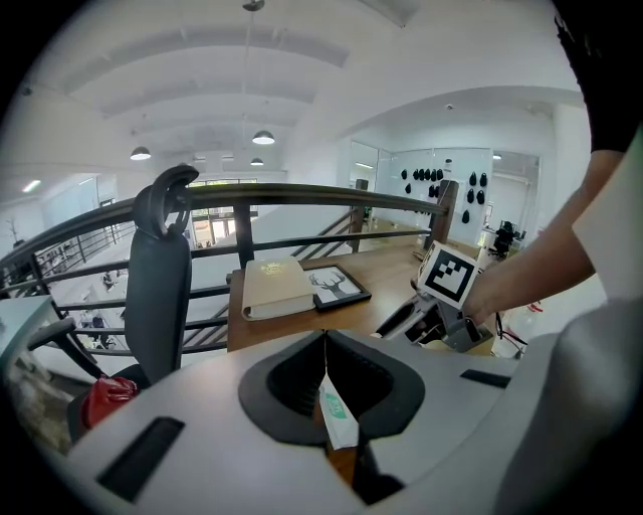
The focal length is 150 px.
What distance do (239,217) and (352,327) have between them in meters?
0.504

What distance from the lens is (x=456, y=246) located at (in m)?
2.139

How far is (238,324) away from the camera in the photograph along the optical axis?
283 mm

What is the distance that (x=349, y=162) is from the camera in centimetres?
299.0

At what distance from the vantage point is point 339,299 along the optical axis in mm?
368

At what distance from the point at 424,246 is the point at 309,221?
1.562 metres

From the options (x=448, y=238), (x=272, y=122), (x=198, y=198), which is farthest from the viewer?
(x=272, y=122)

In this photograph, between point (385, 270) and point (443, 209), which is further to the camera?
point (443, 209)

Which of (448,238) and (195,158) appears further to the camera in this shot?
(195,158)

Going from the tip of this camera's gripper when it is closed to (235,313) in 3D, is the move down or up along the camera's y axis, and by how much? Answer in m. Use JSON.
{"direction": "down", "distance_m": 0.077}

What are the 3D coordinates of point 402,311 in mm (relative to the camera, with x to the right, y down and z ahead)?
(138, 96, 241)

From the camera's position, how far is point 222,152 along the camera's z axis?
13.834 feet

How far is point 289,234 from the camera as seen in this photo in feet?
6.846

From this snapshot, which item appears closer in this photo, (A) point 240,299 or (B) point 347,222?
(A) point 240,299

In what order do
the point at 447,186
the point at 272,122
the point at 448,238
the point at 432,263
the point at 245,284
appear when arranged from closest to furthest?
the point at 432,263 → the point at 245,284 → the point at 447,186 → the point at 448,238 → the point at 272,122

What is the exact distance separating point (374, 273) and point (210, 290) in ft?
2.154

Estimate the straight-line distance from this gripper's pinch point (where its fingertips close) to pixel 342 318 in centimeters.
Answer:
23.5

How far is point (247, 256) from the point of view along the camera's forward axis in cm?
55.9

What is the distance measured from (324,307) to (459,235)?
342.3cm

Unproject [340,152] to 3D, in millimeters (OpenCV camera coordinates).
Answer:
(344, -2167, 2781)

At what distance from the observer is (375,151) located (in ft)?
10.858

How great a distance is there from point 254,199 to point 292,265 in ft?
0.898

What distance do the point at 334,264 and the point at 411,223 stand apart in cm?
357.8

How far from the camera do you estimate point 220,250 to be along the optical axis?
20.28 inches

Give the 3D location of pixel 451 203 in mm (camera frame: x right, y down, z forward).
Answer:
(1180, -491, 1116)

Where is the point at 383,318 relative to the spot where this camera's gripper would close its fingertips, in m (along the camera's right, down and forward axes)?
(0.132, 0.091, 0.219)

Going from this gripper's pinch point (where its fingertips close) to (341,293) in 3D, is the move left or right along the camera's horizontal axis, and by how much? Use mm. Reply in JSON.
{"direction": "right", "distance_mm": 39}
